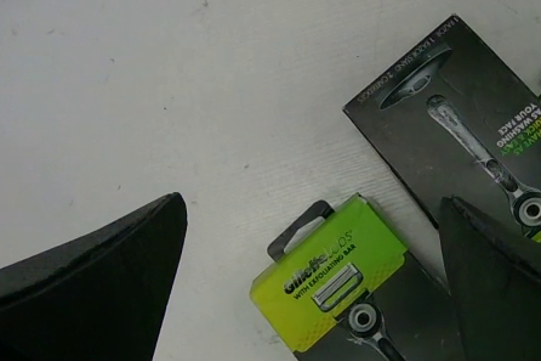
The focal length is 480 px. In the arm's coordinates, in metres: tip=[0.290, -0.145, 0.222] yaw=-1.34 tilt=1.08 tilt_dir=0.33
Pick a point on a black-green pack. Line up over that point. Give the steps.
Black-green pack: at (349, 300)
Going straight down, the gripper lands at: (370, 221)
Gap right in the image ≈ -0.013 m
Gap up in the image ≈ -0.048 m
Image right, in the arm's axes = (cos(yaw), sin(yaw)) = (cos(-1.34), sin(-1.34)) = (0.229, -0.973)
Image up, in the arm's axes = (-sin(yaw), cos(yaw)) = (0.973, 0.229)
Move = gap right × image right + gap up × image up = -0.013 × (0.229, -0.973) + (-0.048) × (0.973, 0.229) = (-0.050, 0.002) m
Target = tip + move = (0.290, -0.145) + (-0.050, 0.002) = (0.240, -0.143) m
Length of the move = √((-0.050)² + 0.002²) = 0.050 m
Lined up before the move (within 0.02 m)? 0.050 ≥ 0.02, so no
